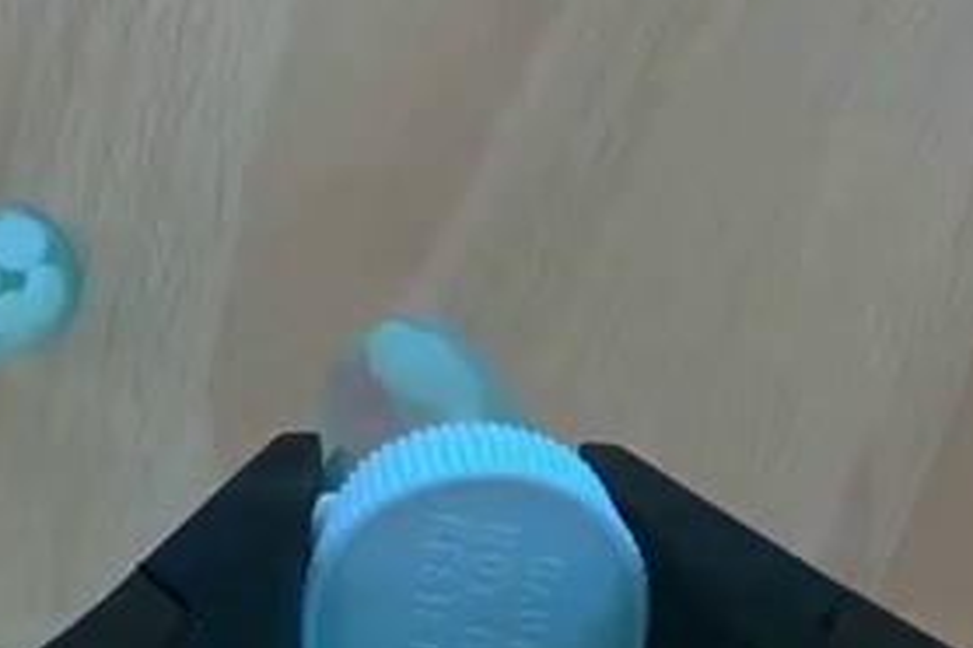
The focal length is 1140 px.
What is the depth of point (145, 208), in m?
0.170
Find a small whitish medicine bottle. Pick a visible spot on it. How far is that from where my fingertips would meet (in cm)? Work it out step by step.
Where the fingertips would meet: at (468, 499), depth ≈ 11.0 cm
Small whitish medicine bottle: at (474, 611), depth ≈ 8.2 cm
Ahead = object depth - fingertip depth = 8.2 - 11.0 = -2.8 cm
Right of the fingertips ≈ -0.2 cm
Down from the fingertips ≈ 0.4 cm
Straight-line distance = √(ahead² + right² + down²) = √((-2.8)² + (-0.2)² + 0.4²) = 2.8 cm
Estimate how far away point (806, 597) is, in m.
0.072
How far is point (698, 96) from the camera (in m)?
0.151
